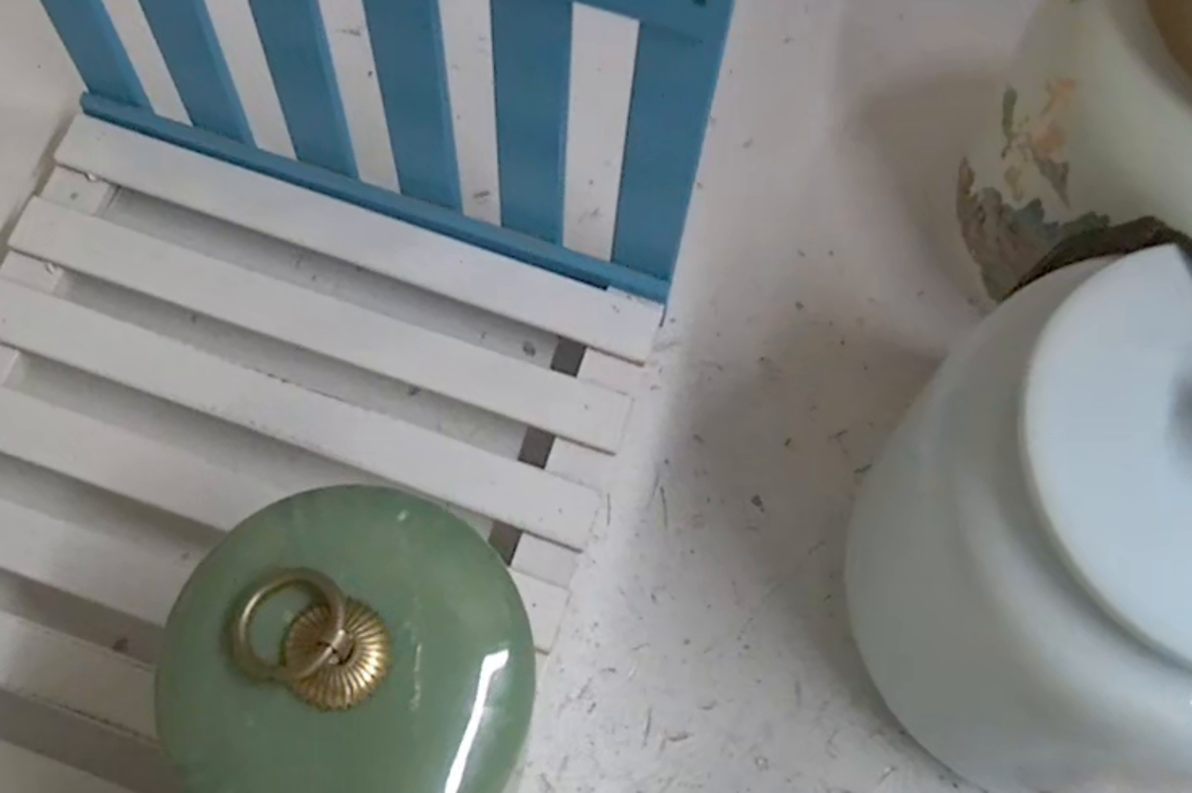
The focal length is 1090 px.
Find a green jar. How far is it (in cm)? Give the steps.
Position in the image: (349, 656)
Edge pixels: (166, 641), (526, 730)
Apparent size = sqrt((526 - 166)^2 + (730 - 641)^2) = 371 px
True size ≈ 7.5 cm
Distance = focal length * true size / apparent size = 1090 * 7.5 / 371 = 22.0 cm
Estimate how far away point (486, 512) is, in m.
0.333
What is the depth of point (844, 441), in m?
0.358
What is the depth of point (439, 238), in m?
0.362
